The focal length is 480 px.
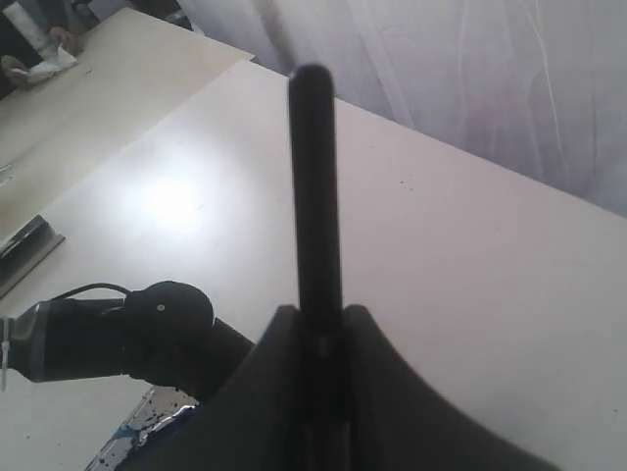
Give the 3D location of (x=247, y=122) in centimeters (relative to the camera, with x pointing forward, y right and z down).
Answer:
(92.4, -12.4, -17.7)

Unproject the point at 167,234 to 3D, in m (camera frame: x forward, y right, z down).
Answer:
(0.775, -0.232, 0.031)

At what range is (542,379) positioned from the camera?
38.1 centimetres

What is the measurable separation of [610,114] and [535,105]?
10.7 centimetres

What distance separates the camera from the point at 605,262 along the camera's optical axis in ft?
1.387

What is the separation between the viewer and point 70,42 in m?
2.312

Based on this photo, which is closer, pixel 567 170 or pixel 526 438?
pixel 526 438

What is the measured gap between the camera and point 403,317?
474 mm

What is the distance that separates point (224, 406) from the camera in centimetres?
7.7

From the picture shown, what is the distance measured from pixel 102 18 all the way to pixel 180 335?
2.982 m

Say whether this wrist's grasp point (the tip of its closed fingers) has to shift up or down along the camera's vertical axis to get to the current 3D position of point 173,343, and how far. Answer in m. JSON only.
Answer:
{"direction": "down", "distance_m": 0.061}

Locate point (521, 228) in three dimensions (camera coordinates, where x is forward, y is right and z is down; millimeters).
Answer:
(485, 209, 13)

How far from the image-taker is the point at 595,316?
0.396 m

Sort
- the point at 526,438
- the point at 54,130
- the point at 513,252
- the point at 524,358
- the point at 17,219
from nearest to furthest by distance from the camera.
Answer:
the point at 526,438, the point at 524,358, the point at 513,252, the point at 17,219, the point at 54,130

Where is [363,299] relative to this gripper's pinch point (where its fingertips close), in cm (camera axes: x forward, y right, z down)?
(39.0, 5.3, 5.6)

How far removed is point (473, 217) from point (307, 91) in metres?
0.465

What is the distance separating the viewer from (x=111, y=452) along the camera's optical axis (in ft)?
1.651

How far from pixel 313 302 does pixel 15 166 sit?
1.554m

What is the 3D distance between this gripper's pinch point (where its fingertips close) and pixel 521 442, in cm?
31.2

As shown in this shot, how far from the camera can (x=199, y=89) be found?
115.6cm

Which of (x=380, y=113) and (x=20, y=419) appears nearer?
(x=20, y=419)

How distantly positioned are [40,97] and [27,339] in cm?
182.1

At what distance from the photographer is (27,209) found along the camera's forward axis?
43.91 inches

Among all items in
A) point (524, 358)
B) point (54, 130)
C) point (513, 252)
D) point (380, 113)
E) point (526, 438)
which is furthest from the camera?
point (54, 130)

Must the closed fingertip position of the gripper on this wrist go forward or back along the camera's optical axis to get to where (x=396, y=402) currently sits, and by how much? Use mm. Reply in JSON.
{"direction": "back", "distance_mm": 45}

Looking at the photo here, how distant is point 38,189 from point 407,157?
3.113ft

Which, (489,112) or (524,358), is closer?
(524,358)
